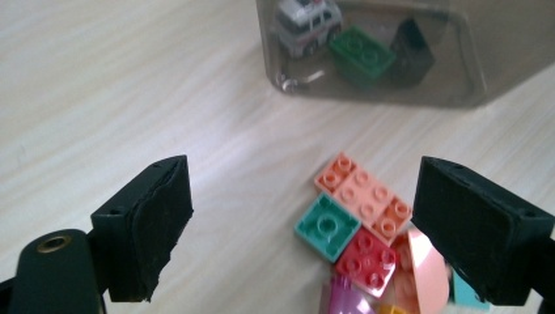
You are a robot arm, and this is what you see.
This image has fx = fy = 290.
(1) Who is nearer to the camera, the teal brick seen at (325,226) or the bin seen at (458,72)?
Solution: The teal brick.
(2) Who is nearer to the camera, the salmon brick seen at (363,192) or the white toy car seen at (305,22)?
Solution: The salmon brick.
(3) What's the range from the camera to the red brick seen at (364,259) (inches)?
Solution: Approximately 7.0 in.
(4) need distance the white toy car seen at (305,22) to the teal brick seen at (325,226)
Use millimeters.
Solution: Approximately 162 mm.
